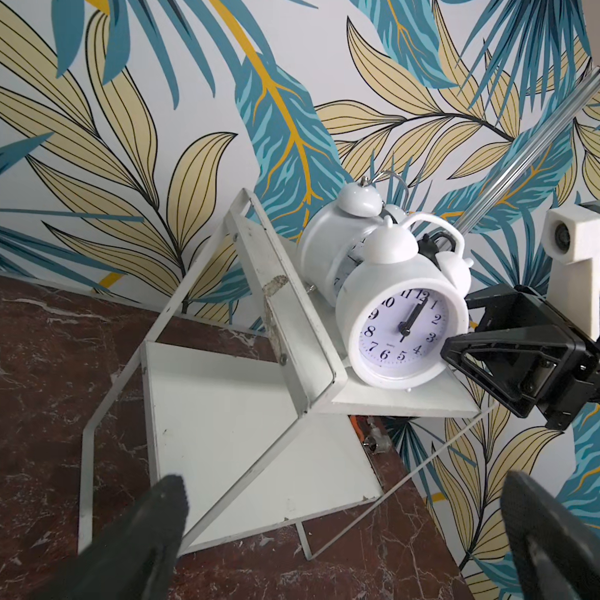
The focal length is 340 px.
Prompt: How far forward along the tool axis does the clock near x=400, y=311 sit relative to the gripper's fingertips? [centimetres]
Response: 15 centimetres

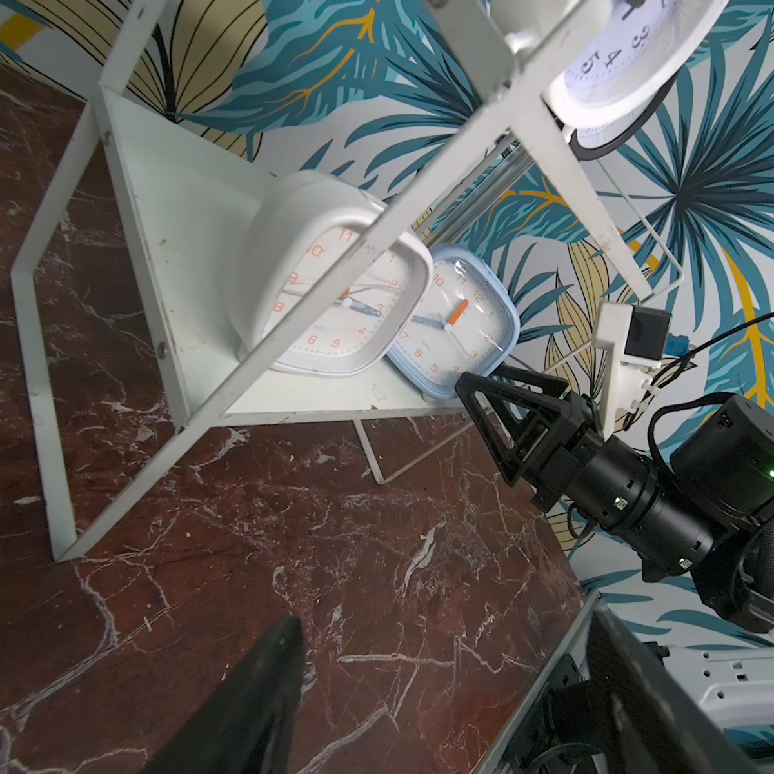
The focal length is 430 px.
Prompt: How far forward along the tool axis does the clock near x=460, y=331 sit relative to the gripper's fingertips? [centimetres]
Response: 25 centimetres

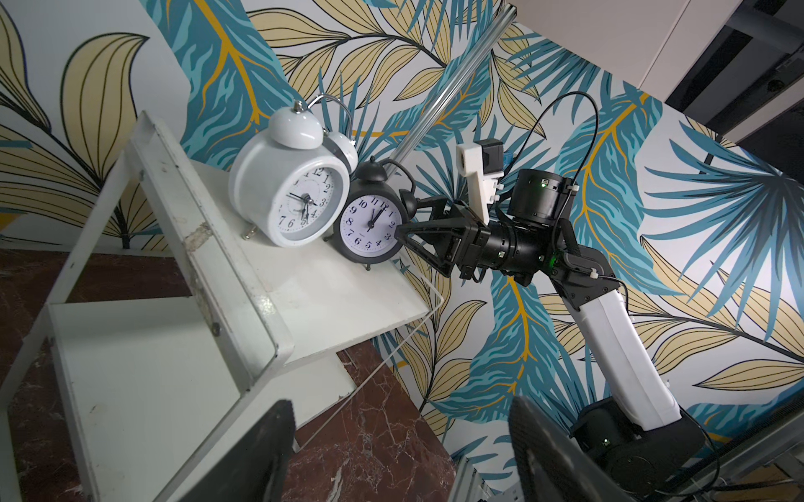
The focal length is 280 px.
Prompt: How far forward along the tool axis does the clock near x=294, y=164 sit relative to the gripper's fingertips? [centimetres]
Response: 14 centimetres

